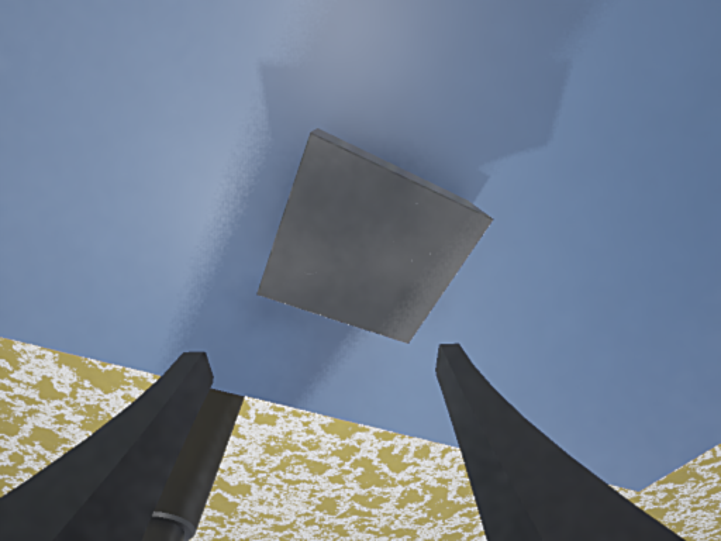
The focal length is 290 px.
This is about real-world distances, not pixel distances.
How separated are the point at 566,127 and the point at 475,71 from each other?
0.216 ft

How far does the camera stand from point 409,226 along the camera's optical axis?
0.502ft

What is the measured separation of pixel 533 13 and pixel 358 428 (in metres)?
1.62

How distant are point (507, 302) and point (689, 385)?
237mm

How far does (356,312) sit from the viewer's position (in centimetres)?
17.9

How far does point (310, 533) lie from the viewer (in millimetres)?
2014

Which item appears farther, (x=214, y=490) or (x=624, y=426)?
(x=214, y=490)

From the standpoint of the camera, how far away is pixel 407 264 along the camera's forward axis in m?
0.16

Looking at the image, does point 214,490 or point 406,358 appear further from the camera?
point 214,490

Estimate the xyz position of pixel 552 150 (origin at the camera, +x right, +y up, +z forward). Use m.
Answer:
(0.117, 0.073, 0.175)

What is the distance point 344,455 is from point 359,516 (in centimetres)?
72.1

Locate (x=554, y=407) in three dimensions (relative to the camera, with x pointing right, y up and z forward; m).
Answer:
(0.199, -0.141, 0.296)

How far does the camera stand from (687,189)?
191 mm

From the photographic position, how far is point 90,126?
0.524ft

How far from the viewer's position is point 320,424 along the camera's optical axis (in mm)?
1440

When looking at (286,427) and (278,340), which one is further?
(286,427)

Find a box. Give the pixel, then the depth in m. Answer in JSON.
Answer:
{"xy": [368, 240], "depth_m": 0.156}

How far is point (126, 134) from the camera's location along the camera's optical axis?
6.39 inches
